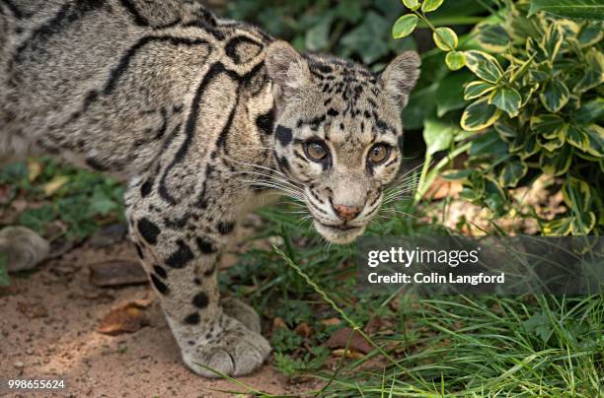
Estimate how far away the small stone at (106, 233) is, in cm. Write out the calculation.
Edges: (89, 242), (127, 228)
True size ≈ 33.8 cm
Size in the image = √((127 - 89)² + (242 - 228)²) = 40 px
Focal length ≈ 820 px
Depth = focal length × true size / size in the image = 820 × 33.8 / 40 = 692.9 cm
